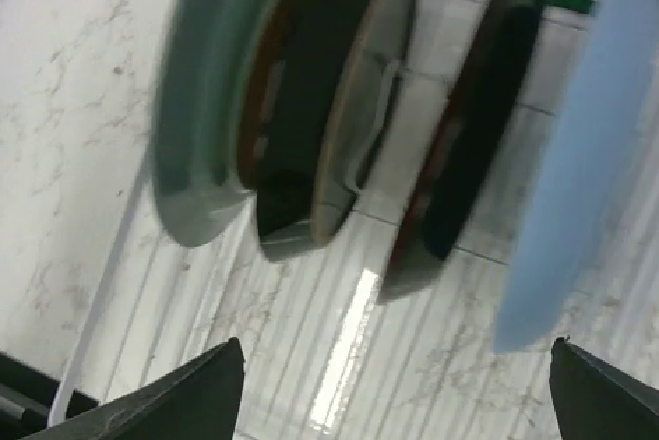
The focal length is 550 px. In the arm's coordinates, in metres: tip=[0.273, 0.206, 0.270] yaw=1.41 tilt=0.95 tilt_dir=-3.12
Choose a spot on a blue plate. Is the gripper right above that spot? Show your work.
Blue plate: at (578, 154)
Spot straight below the gripper: (481, 330)
Offset right in the picture ≈ 0.055 m
Offset up in the picture ≈ 0.070 m
Picture right, in the arm's axes = (cos(yaw), sin(yaw)) = (cos(1.41), sin(1.41)) = (0.160, 0.987)
Picture up, in the arm's axes = (-sin(yaw), cos(yaw)) = (-0.987, 0.160)
Move = offset right × picture right + offset up × picture up = 0.055 × (0.160, 0.987) + 0.070 × (-0.987, 0.160) = (-0.060, 0.065) m
Target = tip + move = (0.273, 0.206) + (-0.060, 0.065) = (0.213, 0.271) m
Length of the move = √((-0.060)² + 0.065²) = 0.088 m
Lined up (within 0.02 m)? 0.088 ≥ 0.02, so no
